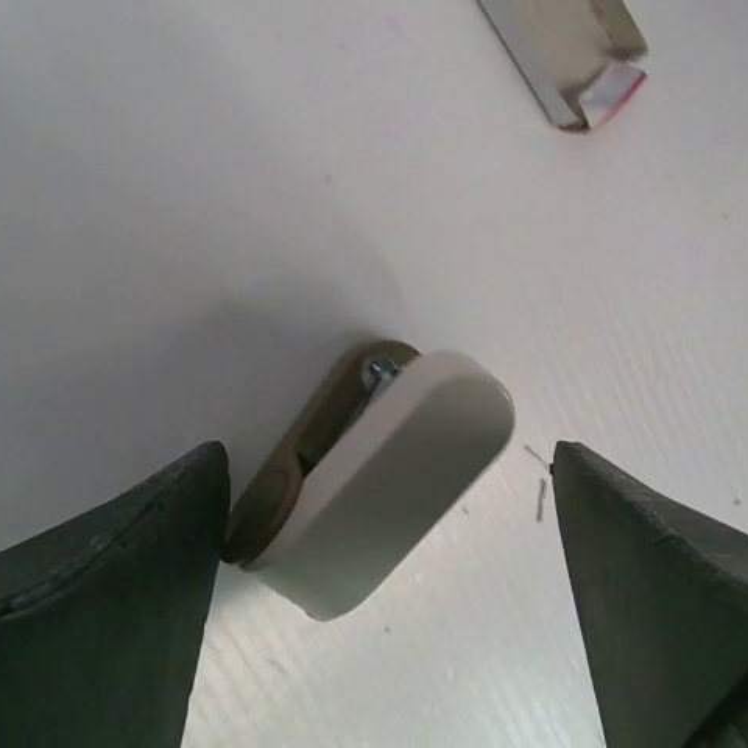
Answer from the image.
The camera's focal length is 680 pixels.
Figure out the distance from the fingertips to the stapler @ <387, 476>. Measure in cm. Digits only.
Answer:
1.7
